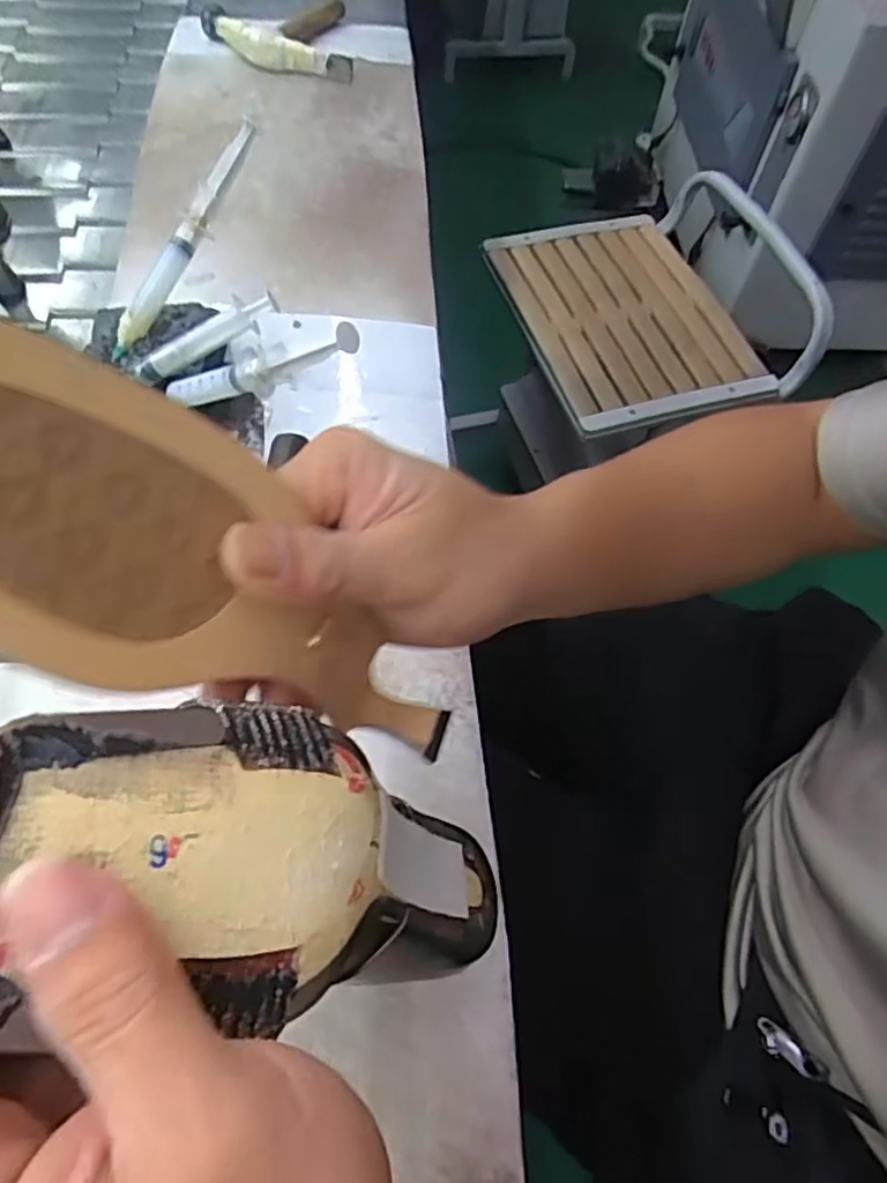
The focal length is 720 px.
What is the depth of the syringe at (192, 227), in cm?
47.1
